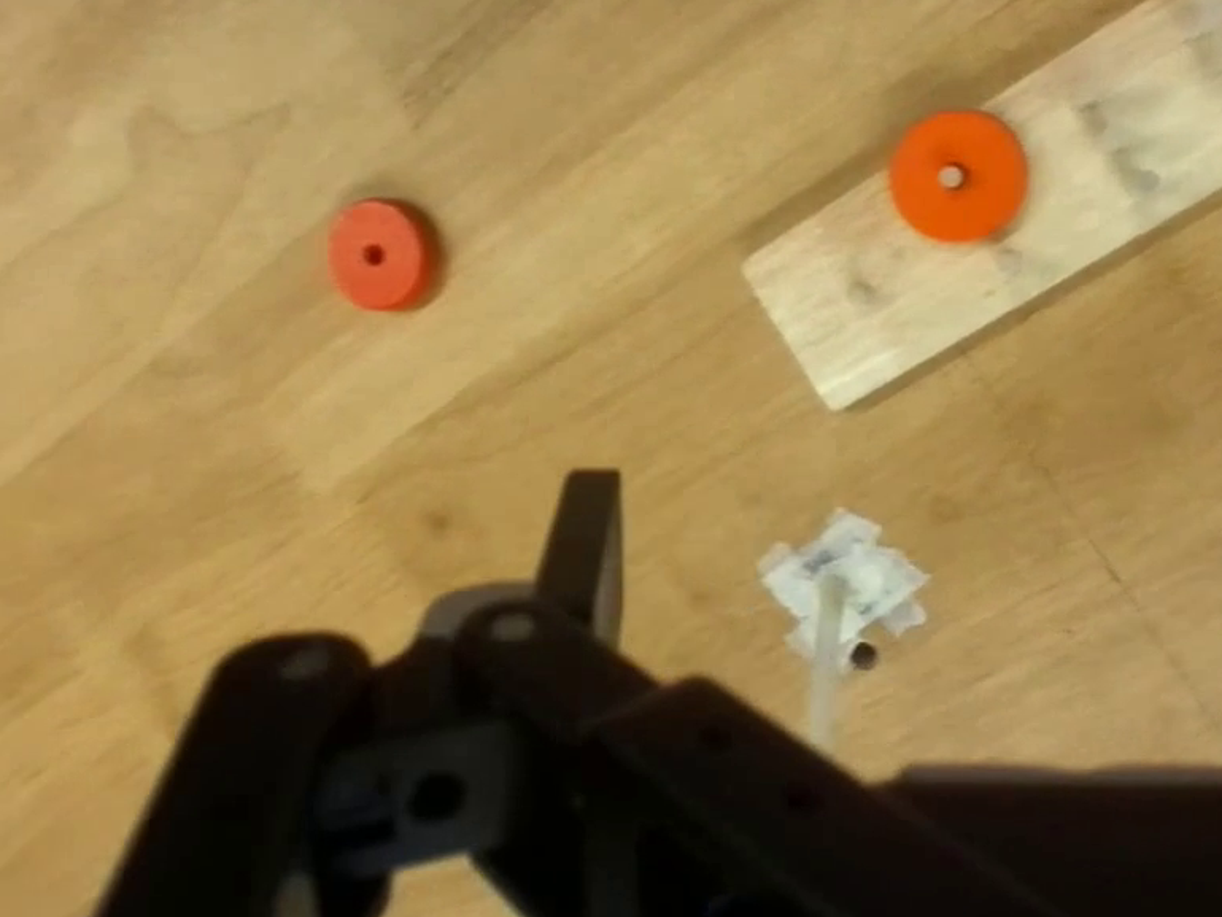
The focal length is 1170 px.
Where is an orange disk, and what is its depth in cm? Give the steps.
Pixel: (959, 158)
Edges: (890, 177), (1025, 177)
Size in the image = 1025 - 890 = 135 px
Real size: about 3.7 cm
Depth = focal length * real size / size in the image = 1170 * 3.7 / 135 = 32.1 cm
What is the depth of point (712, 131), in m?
0.362
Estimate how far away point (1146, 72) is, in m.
0.319
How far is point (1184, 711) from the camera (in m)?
0.351
